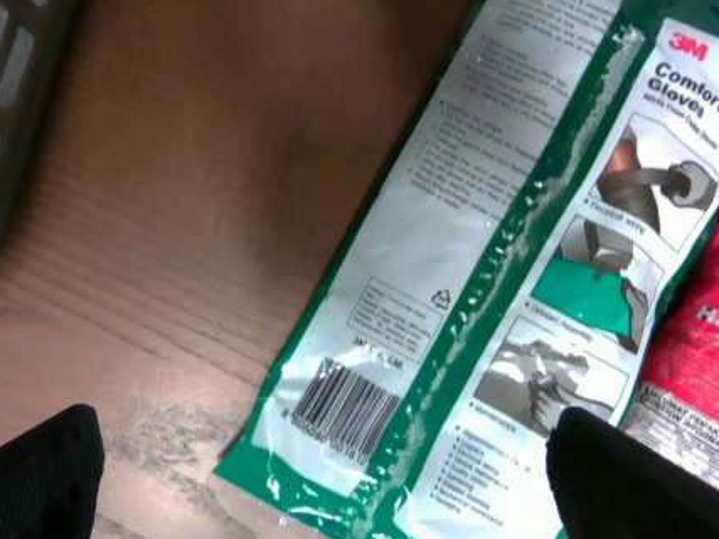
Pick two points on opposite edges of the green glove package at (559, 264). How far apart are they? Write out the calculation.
Actual size ≈ 12.7 cm
Endpoints: (386, 168), (656, 318)
Size in the image = sqrt((656 - 386)^2 + (318 - 168)^2) = 309 px
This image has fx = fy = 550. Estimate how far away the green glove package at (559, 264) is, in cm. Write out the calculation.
Distance = focal length * actual size / size in the image = 550 * 12.7 / 309 = 22.6 cm
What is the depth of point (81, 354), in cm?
23.4
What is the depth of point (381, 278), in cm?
22.8
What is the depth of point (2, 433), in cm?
23.2
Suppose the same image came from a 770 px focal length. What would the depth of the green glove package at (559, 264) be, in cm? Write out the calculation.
Distance = focal length * actual size / size in the image = 770 * 12.7 / 309 = 31.6 cm
